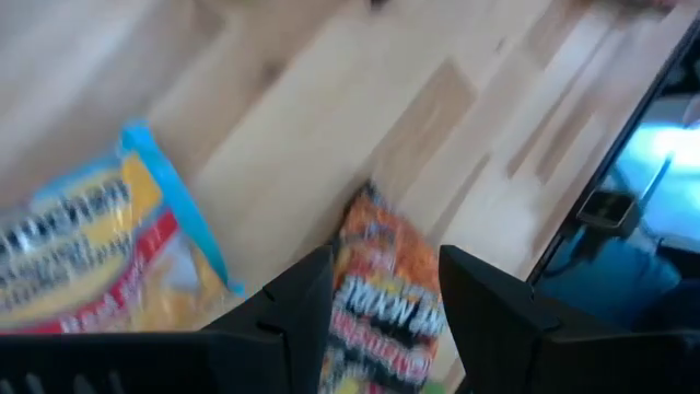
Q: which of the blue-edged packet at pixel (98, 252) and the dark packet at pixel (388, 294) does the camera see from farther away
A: the dark packet
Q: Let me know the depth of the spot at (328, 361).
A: 10.0 inches
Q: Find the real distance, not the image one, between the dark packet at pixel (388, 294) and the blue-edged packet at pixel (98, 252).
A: 7.2 inches
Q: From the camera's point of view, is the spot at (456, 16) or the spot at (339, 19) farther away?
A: the spot at (456, 16)
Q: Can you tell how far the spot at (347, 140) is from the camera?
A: 10.7 inches
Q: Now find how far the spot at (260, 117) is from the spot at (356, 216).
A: 3.8 inches
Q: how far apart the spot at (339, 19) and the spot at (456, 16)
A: 4.4 inches
